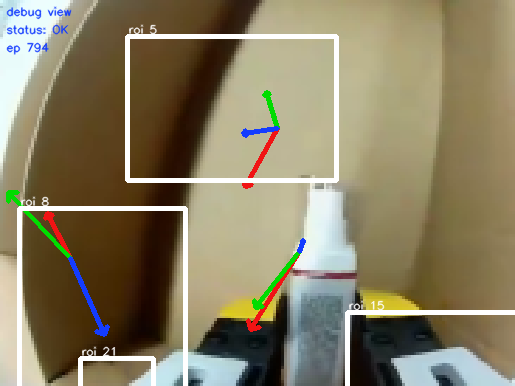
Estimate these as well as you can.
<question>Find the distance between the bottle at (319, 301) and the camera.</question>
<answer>It's about 97 mm away.</answer>
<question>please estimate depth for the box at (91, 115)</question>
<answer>Looks like 87 mm.</answer>
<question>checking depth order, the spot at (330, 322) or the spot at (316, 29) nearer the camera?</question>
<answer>It looks like the spot at (330, 322) is nearer.</answer>
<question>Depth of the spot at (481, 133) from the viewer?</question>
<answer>Around 72 mm.</answer>
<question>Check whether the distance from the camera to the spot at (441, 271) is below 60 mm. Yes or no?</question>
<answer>No</answer>
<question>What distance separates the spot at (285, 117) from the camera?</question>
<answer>Roughly 135 mm from the viewpoint.</answer>
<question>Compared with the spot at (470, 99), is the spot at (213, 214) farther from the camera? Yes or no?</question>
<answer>Yes</answer>
